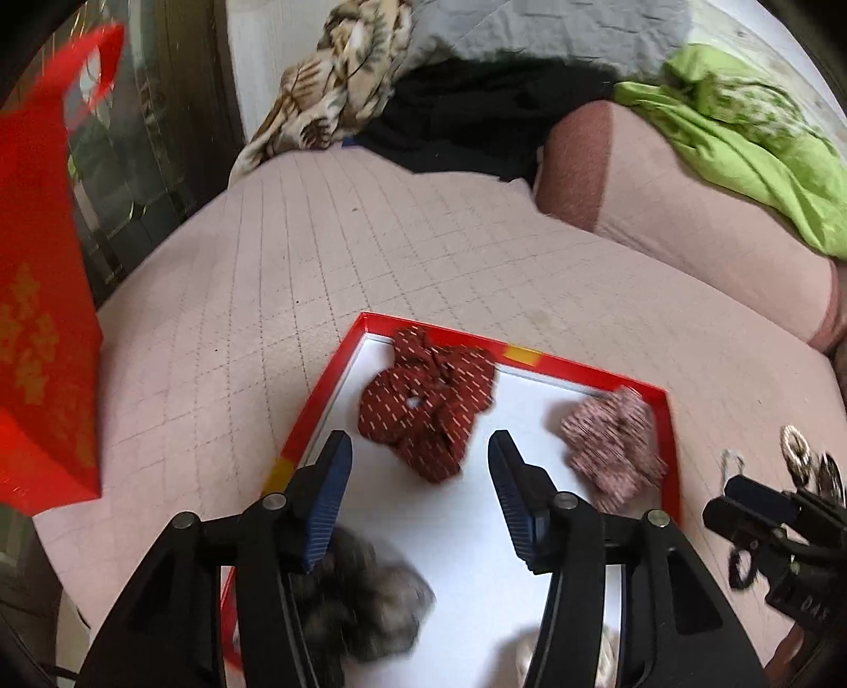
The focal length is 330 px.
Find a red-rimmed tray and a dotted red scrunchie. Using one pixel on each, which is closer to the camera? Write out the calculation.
Red-rimmed tray: at (522, 361), depth ≈ 23.3 cm
Dotted red scrunchie: at (422, 407), depth ≈ 19.1 cm
Depths: 19.1 < 23.3
Closer to the camera: dotted red scrunchie
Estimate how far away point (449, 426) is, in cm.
18.2
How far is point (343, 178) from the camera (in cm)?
44.3
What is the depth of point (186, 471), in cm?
18.4
